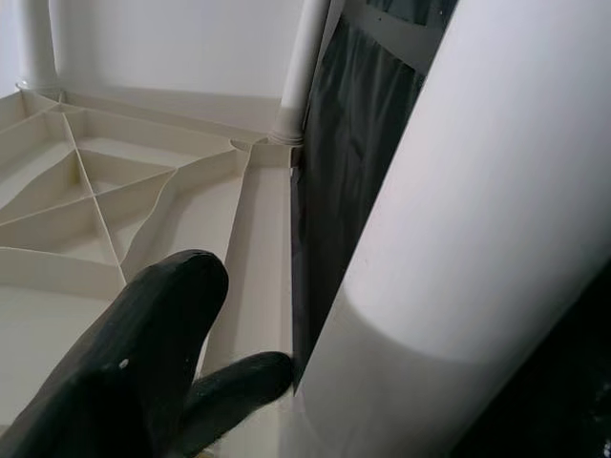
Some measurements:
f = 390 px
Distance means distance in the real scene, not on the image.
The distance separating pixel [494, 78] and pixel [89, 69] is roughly 51.4 cm.
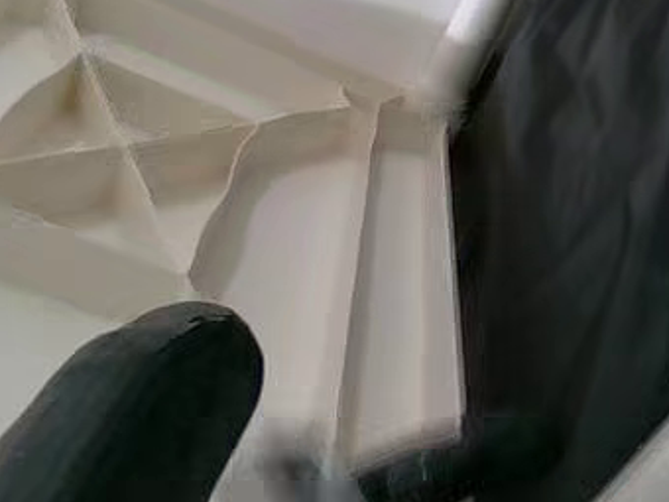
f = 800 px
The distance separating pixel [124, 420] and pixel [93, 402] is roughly 0.3 cm.
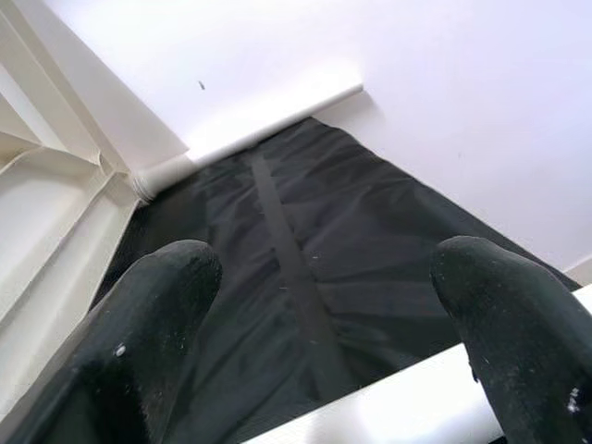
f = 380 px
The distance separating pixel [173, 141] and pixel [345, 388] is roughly 46.2 cm.
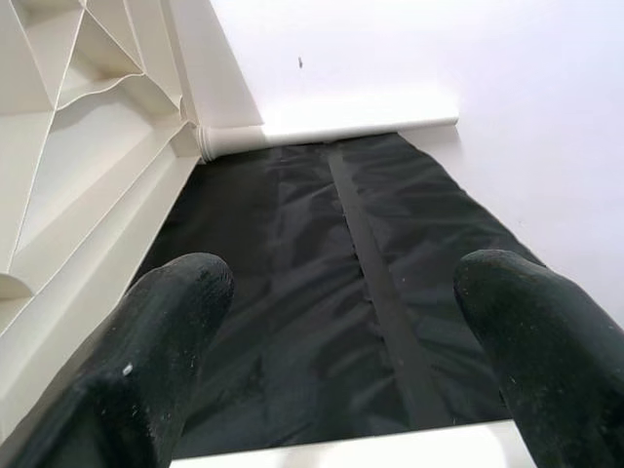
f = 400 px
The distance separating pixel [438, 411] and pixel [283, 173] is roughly 33.8 cm.
